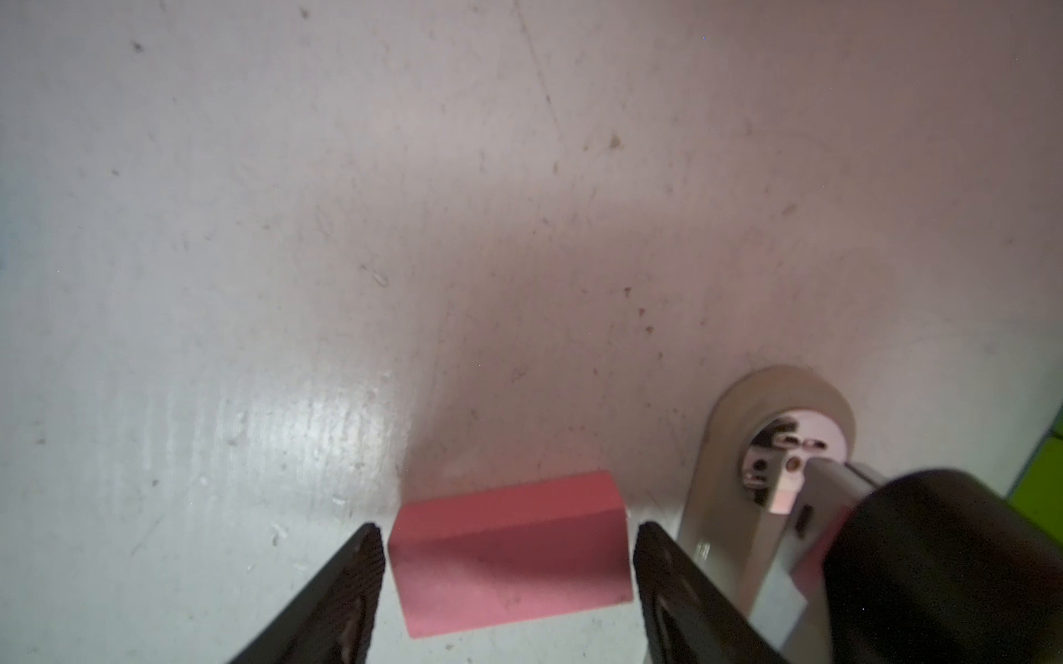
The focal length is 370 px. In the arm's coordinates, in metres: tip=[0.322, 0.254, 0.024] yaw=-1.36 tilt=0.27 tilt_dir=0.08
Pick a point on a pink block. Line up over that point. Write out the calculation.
Pink block: at (510, 565)
Going straight down, the gripper lands at: (517, 543)
Gap right in the picture ≈ -0.002 m
Gap up in the picture ≈ -0.005 m
Picture right, in the arm's axes = (cos(yaw), sin(yaw)) = (cos(-1.36), sin(-1.36)) = (0.209, -0.978)
Picture up, in the arm's axes = (-sin(yaw), cos(yaw)) = (0.978, 0.209)
Move = gap right × picture right + gap up × picture up = -0.002 × (0.209, -0.978) + (-0.005) × (0.978, 0.209) = (-0.005, 0.001) m
Target = tip + move = (0.322, 0.254) + (-0.005, 0.001) = (0.317, 0.255) m
Length of the move = √((-0.005)² + 0.001²) = 0.005 m
Lined up before moving (within 0.02 m)? 0.005 < 0.02, so yes
